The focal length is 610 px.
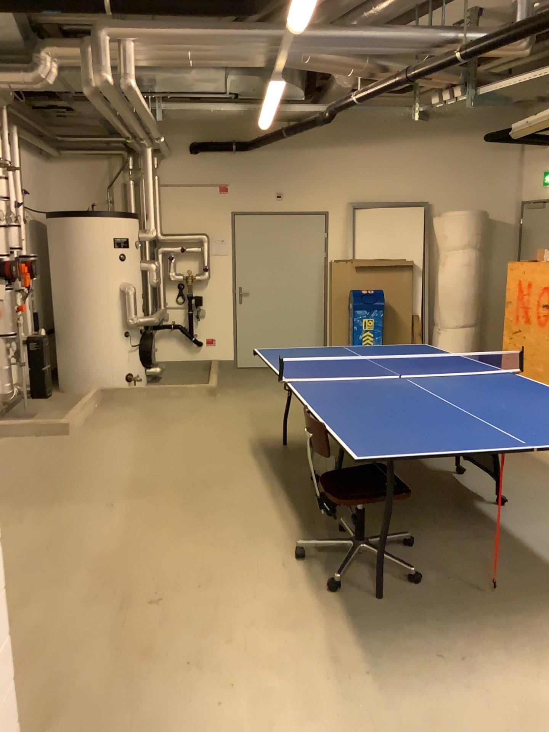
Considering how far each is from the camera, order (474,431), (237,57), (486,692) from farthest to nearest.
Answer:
(237,57) → (474,431) → (486,692)

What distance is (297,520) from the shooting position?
11.5ft

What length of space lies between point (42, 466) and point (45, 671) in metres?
2.27

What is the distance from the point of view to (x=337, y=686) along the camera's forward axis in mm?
2189

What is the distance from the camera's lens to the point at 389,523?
3488mm

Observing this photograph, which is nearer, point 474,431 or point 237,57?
point 474,431

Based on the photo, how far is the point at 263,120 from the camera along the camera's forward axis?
4.95m

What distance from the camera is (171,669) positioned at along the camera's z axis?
2277 mm

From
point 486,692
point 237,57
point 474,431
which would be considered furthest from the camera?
point 237,57

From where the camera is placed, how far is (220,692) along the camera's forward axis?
2.16 metres

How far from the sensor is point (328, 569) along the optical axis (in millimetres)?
2994

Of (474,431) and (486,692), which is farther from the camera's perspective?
(474,431)

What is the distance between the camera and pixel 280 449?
4.68 metres

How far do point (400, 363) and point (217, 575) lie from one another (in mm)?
1724

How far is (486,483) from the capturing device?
3.92 m

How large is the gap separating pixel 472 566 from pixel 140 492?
2.05 m

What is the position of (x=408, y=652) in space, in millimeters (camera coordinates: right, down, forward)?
(527, 1142, 2371)

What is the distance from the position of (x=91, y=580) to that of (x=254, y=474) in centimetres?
153

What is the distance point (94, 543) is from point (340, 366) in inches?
68.2

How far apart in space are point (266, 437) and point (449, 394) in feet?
6.44

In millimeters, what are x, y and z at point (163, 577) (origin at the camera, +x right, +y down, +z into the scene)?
(-525, 1045, 2904)

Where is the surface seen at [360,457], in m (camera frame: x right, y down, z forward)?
(0.35, 0.40, 2.47)
